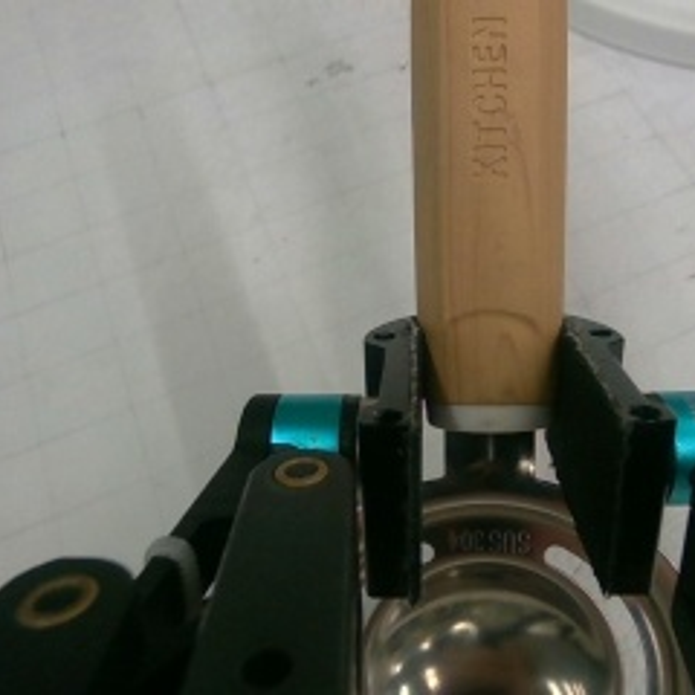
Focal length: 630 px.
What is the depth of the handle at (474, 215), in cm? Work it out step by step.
Physical size ≈ 2.0 cm
Edges: (415, 215), (563, 215)
Apparent size = 563 - 415 = 148 px
Distance = focal length * physical size / apparent size = 630 * 2.0 / 148 = 8.5 cm
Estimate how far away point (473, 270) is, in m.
0.08
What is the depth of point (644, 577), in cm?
7.4
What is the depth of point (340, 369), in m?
0.16
